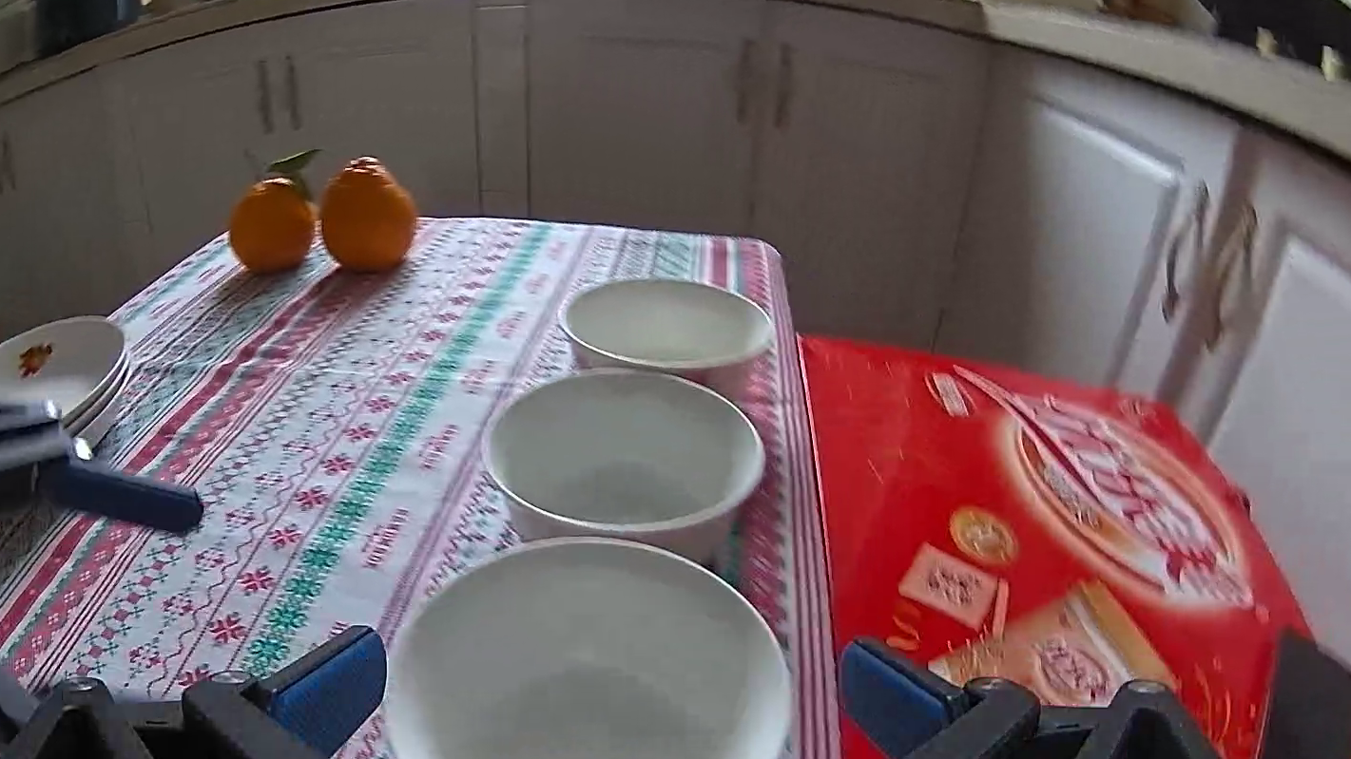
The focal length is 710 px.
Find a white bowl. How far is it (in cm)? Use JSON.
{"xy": [652, 459], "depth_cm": 31.7}
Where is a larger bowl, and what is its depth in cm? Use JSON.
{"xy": [705, 334], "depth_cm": 39.6}
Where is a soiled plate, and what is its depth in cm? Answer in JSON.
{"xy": [67, 360], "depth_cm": 38.1}
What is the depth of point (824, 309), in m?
1.222
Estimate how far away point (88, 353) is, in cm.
38.0
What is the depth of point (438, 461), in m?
0.349
